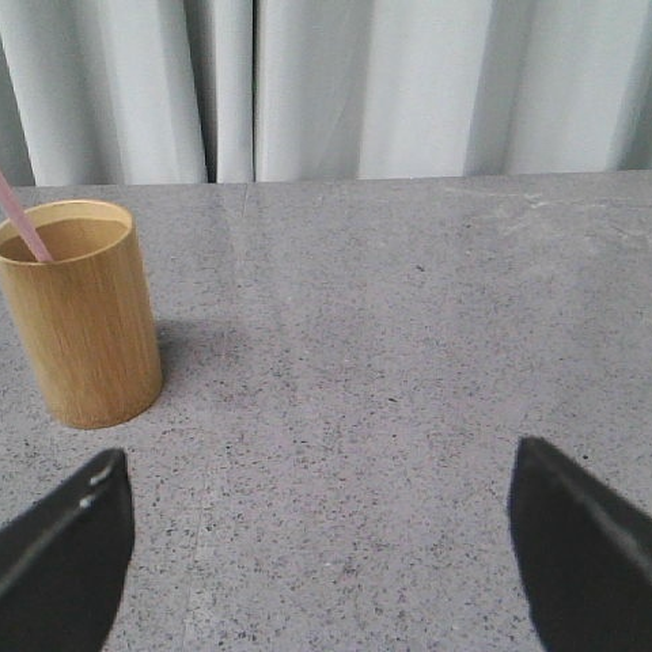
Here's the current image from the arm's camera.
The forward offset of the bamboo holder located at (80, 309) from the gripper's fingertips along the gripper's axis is 26 cm.
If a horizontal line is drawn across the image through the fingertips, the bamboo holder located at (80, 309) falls above it.
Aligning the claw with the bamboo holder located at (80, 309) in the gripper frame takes 14 cm to the left and 6 cm down.
